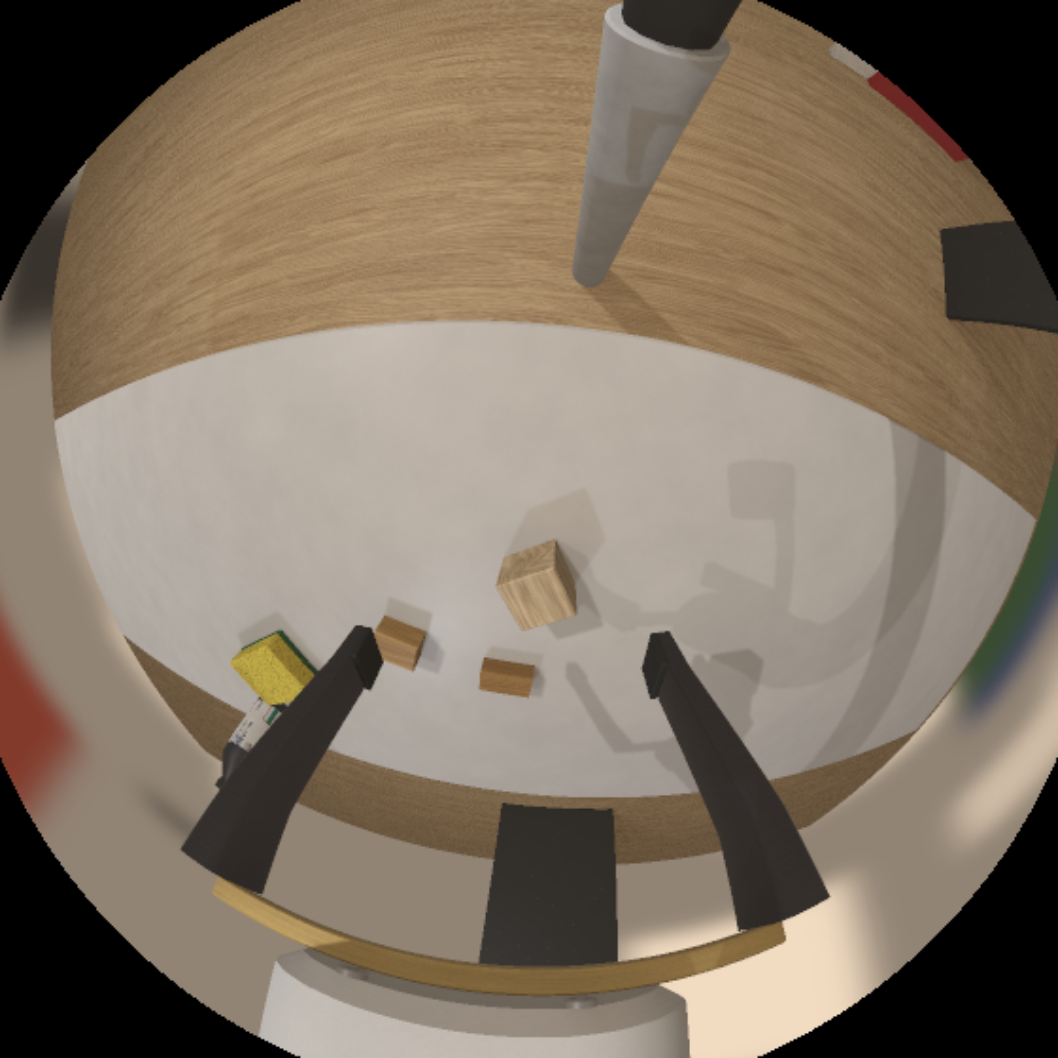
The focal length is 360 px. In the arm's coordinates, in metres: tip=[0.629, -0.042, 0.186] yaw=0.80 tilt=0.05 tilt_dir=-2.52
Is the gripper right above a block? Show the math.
Block: pixel (537, 586)
Spot straight below the gripper: (532, 513)
Gap right in the picture ≈ 0.005 m
Gap up in the picture ≈ -0.029 m
Picture right, in the arm's axes = (cos(yaw), sin(yaw)) = (cos(0.80), sin(0.80)) = (0.697, 0.717)
Picture up, in the arm's axes = (-sin(yaw), cos(yaw)) = (-0.717, 0.697)
Move = gap right × picture right + gap up × picture up = 0.005 × (0.697, 0.717) + (-0.029) × (-0.717, 0.697) = (0.024, -0.017) m
New position = tip + move = (0.629, -0.042) + (0.024, -0.017) = (0.653, -0.059) m
Distance to move = √(0.024² + (-0.017)²) = 0.029 m
Lined up (within 0.02 m)? 0.029 ≥ 0.02, so no
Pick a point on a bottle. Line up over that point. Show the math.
Bottle: pixel (248, 735)
Spot straight below the gripper: (532, 513)
Gap right in the picture ≈ -0.347 m
Gap up in the picture ≈ -0.267 m
Picture right, in the arm's axes = (cos(yaw), sin(yaw)) = (cos(0.80), sin(0.80)) = (0.697, 0.717)
Picture up, in the arm's axes = (-sin(yaw), cos(yaw)) = (-0.717, 0.697)
Move = gap right × picture right + gap up × picture up = -0.347 × (0.697, 0.717) + (-0.267) × (-0.717, 0.697) = (-0.050, -0.435) m
New position = tip + move = (0.629, -0.042) + (-0.050, -0.435) = (0.579, -0.477) m
Distance to move = √((-0.050)² + (-0.435)²) = 0.438 m
Lined up already (within 0.02 m)? 0.438 ≥ 0.02, so no
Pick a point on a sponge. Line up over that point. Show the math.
Sponge: pixel (274, 667)
Spot straight below the gripper: (532, 513)
Gap right in the picture ≈ -0.260 m
Gap up in the picture ≈ -0.158 m
Picture right, in the arm's axes = (cos(yaw), sin(yaw)) = (cos(0.80), sin(0.80)) = (0.697, 0.717)
Picture up, in the arm's axes = (-sin(yaw), cos(yaw)) = (-0.717, 0.697)
Move = gap right × picture right + gap up × picture up = -0.260 × (0.697, 0.717) + (-0.158) × (-0.717, 0.697) = (-0.068, -0.297) m
New position = tip + move = (0.629, -0.042) + (-0.068, -0.297) = (0.561, -0.339) m
Distance to move = √((-0.068)² + (-0.297)²) = 0.305 m
Lined up already (within 0.02 m)? 0.305 ≥ 0.02, so no
